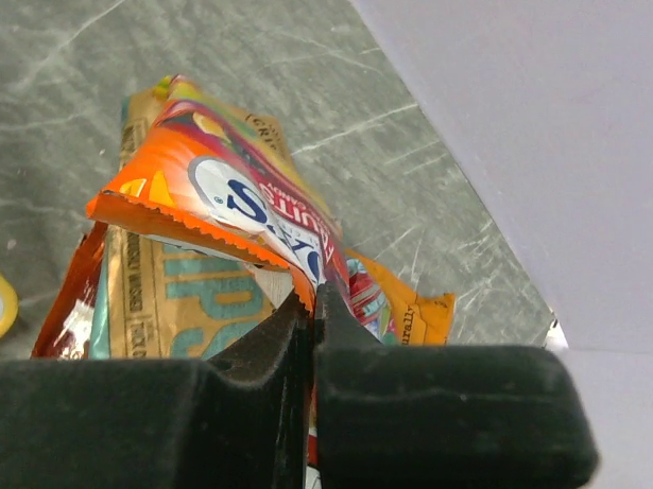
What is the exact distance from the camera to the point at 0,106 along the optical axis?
243 millimetres

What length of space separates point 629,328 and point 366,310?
41.2 cm

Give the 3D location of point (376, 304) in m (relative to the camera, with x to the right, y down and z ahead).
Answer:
(0.027, 0.033, 0.228)

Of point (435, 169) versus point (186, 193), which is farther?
point (435, 169)

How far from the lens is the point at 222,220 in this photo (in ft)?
0.364

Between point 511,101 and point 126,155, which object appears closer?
point 126,155

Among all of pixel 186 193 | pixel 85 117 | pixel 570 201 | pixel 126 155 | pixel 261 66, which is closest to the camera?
pixel 186 193

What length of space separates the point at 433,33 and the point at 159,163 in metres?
0.358

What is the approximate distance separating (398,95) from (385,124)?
40mm

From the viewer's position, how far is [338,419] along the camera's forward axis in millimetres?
31

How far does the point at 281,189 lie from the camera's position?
6.36 inches

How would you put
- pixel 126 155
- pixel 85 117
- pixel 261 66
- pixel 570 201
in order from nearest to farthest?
pixel 126 155 → pixel 85 117 → pixel 261 66 → pixel 570 201

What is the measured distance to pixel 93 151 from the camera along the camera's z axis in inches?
10.49

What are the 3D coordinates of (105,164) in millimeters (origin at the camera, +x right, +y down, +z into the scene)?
(-142, -51, 269)

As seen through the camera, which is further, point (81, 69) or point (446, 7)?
point (446, 7)

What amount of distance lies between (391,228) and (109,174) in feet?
0.785

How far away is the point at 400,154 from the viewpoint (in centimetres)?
41.5

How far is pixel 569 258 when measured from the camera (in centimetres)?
46.2

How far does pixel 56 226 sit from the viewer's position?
0.821 feet

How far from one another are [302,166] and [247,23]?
124 mm

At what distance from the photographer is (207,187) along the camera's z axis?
0.375 ft

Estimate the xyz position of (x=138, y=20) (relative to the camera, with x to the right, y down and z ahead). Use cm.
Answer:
(-13.3, -15.8, 29.2)

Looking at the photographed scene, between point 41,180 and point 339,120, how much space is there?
0.235 metres
